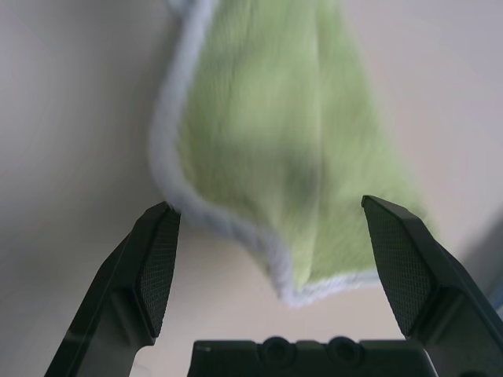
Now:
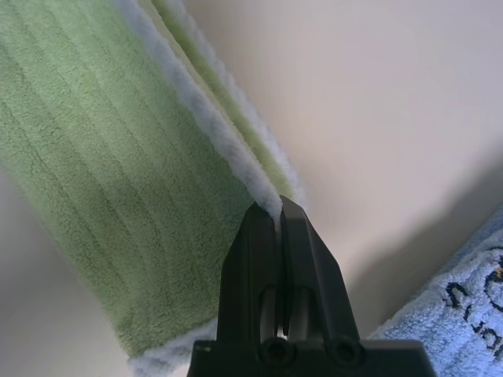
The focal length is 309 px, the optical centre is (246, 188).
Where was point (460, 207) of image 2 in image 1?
out of view
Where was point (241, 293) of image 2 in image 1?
on the gripper
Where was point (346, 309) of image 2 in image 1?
on the gripper
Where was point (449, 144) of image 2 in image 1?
out of view
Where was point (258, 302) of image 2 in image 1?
on the gripper
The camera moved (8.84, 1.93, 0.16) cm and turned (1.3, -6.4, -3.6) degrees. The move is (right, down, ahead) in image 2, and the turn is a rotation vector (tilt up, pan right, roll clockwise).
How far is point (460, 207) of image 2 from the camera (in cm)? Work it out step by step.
In image 1: out of view, so can't triangulate
Estimated depth ≈ 18.8 cm
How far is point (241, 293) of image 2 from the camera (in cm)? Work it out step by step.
In image 1: it moves with the camera, so can't triangulate
Estimated depth ≈ 8.1 cm
